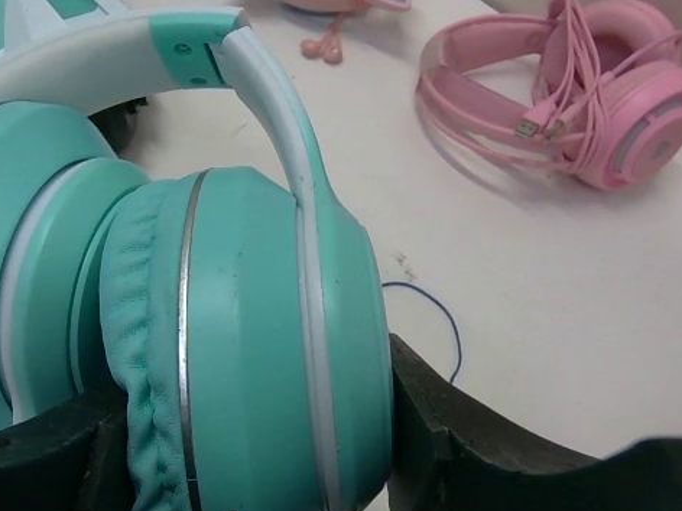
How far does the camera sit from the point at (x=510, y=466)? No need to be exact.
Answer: In camera coordinates, the point at (x=510, y=466) has a depth of 6 cm.
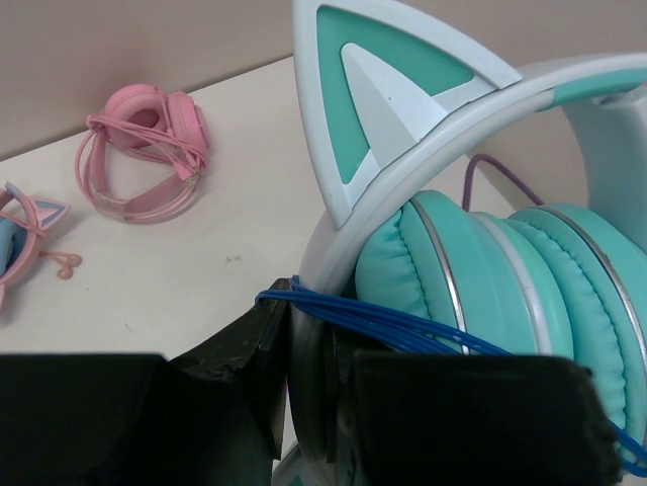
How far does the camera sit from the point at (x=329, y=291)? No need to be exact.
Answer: In camera coordinates, the point at (x=329, y=291) has a depth of 10 cm.
